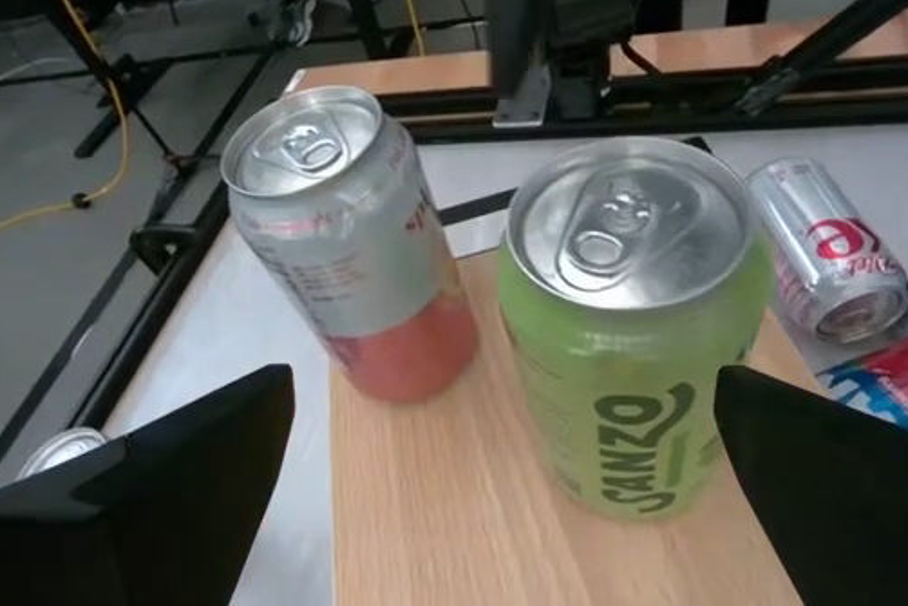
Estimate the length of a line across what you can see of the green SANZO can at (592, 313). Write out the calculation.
True size ≈ 5.7 cm
Opposite edges: (498, 287), (743, 357)
Apparent size = √((743 − 498)² + (357 − 287)²) = 255 px
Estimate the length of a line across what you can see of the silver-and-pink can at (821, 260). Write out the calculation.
True size ≈ 13.1 cm
Opposite edges: (752, 173), (876, 331)
Apparent size = √((876 − 752)² + (331 − 173)²) = 201 px
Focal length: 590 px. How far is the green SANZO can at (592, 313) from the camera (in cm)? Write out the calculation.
Depth = focal length × true size / apparent size = 590 × 5.7 / 255 = 13.2 cm
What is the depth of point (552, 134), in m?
0.57
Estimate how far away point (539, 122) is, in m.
0.57
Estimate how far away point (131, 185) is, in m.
2.33
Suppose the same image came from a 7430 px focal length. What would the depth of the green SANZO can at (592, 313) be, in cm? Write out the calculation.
Depth = focal length × true size / apparent size = 7430 × 5.7 / 255 = 166.1 cm
